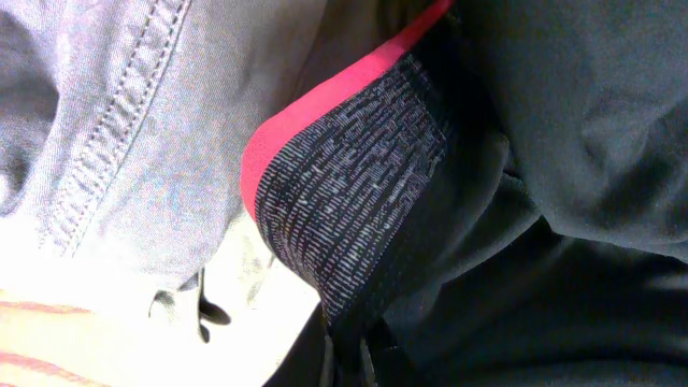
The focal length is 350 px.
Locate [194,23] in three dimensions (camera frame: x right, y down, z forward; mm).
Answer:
(-43, -48, 98)

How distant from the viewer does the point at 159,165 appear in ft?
0.360

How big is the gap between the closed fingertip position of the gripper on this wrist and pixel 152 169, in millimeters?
75

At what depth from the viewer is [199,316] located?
0.192 metres

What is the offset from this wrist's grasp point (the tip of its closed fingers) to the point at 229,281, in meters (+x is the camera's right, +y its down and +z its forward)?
(-0.062, 0.013, 0.093)

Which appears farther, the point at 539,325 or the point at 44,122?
the point at 539,325

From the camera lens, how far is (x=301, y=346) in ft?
0.216

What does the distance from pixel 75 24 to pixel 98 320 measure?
0.201m

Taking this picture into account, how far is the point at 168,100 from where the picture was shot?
10.3 centimetres

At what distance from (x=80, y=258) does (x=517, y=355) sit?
195 mm

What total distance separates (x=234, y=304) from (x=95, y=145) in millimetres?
120

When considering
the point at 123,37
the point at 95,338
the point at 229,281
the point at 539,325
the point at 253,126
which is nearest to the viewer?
the point at 123,37

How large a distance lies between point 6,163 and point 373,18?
5.24 inches

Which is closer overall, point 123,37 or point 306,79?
point 123,37

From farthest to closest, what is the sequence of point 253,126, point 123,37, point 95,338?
point 95,338 → point 253,126 → point 123,37

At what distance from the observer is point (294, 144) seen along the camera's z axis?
0.322ft

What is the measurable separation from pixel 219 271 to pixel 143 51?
0.399 ft

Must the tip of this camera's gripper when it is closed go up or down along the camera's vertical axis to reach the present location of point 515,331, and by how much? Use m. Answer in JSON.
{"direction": "down", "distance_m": 0.034}

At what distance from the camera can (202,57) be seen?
0.332 feet

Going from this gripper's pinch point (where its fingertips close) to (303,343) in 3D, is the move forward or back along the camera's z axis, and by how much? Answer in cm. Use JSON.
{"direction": "back", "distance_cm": 2.8}

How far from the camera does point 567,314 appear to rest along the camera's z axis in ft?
0.546

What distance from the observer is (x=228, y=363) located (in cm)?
23.3

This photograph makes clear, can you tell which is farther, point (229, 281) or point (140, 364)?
point (140, 364)

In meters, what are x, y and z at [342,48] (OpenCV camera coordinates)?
(-0.002, -0.059, 0.143)

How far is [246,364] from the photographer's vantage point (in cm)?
23.3

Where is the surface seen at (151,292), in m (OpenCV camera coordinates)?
(-0.097, 0.049, 0.172)

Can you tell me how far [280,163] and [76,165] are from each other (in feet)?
0.200
